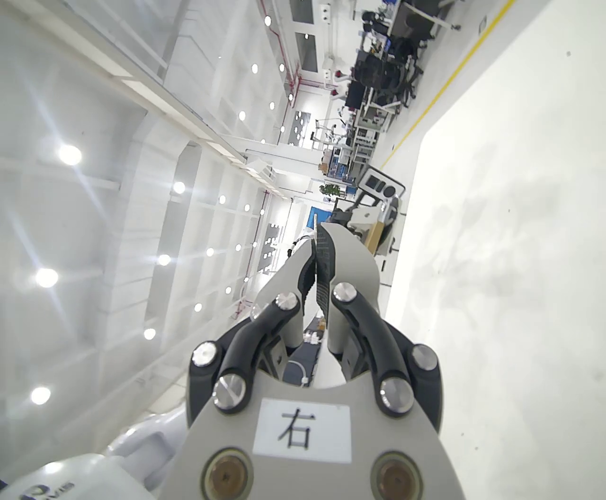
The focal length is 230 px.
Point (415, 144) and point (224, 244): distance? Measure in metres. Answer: 4.48 m
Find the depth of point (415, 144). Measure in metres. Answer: 2.74 m
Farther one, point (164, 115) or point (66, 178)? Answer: point (164, 115)
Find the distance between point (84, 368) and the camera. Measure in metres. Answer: 2.80 m
